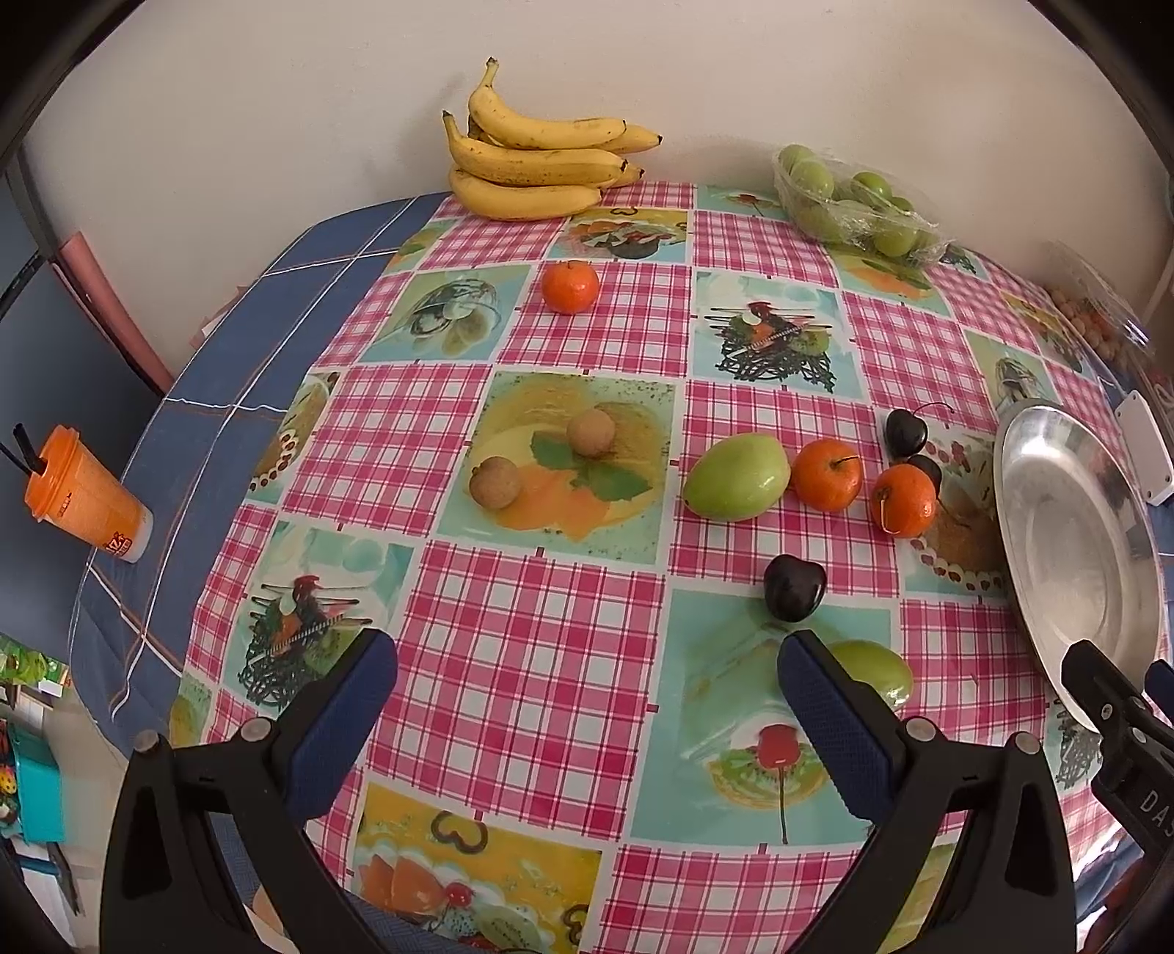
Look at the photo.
1. check: width of the green fruit at x=739, y=478 < 4 inches?
Yes
2. Order the orange at x=569, y=282 and the green fruit at x=739, y=478 by distance to the camera: which is closest?
green fruit
3. The green fruit at x=739, y=478 to the orange at x=569, y=282, how far? Give it in inches. Number only.
7.0
